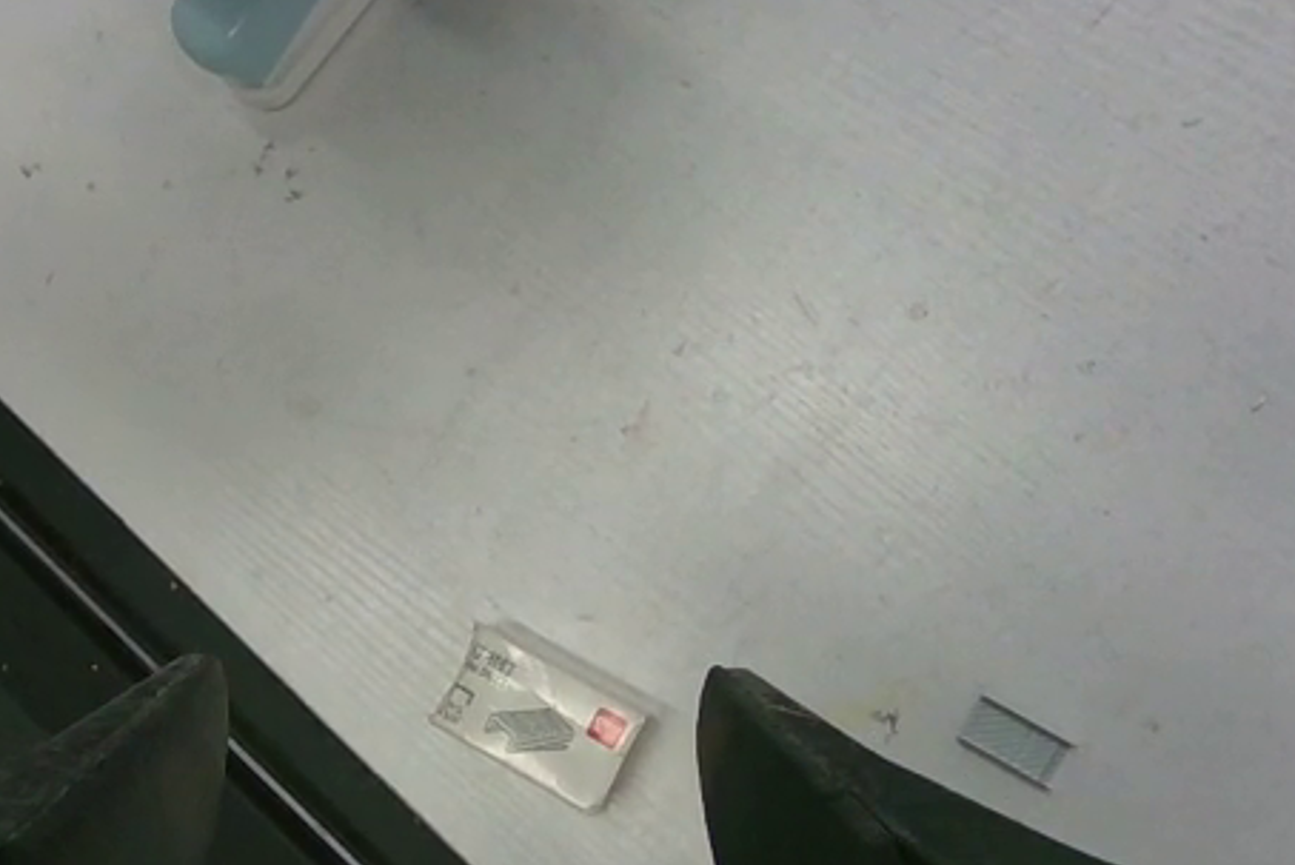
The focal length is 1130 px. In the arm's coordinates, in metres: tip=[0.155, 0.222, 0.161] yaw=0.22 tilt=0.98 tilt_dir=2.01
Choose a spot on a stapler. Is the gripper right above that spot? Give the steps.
Stapler: at (246, 18)
Spot straight below the gripper: (655, 654)
Gap right in the picture ~ -0.106 m
Gap up in the picture ~ 0.177 m
Picture right, in the arm's axes = (cos(yaw), sin(yaw)) = (cos(0.22), sin(0.22)) = (0.976, 0.218)
Picture up, in the arm's axes = (-sin(yaw), cos(yaw)) = (-0.218, 0.976)
Move = gap right * picture right + gap up * picture up = -0.106 * (0.976, 0.218) + 0.177 * (-0.218, 0.976) = (-0.142, 0.150) m
New position = tip + move = (0.155, 0.222) + (-0.142, 0.150) = (0.013, 0.372) m
Distance to move = sqrt((-0.142)**2 + 0.150**2) = 0.207 m
Lined up (within 0.02 m)? 0.207 >= 0.02, so no
